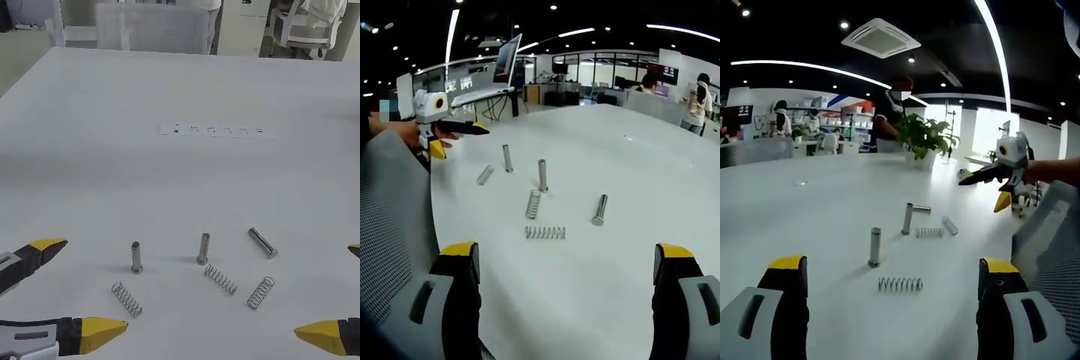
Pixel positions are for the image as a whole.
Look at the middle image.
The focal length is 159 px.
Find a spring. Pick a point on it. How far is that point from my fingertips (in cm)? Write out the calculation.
Where the fingertips would meet: pixel (565, 250), depth ~ 12.5 cm
Spring: pixel (545, 232), depth ~ 20.5 cm
Ahead = object depth - fingertip depth = 20.5 - 12.5 = 8.0 cm
Right of the fingertips ~ -2.5 cm
Down from the fingertips ~ 1.3 cm
Total distance = sqrt(ahead**2 + right**2 + down**2) = sqrt(8.0**2 + (-2.5)**2 + 1.3**2) = 8.5 cm
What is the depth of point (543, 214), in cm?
23.2
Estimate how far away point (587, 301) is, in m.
0.128
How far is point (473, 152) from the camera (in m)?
0.408
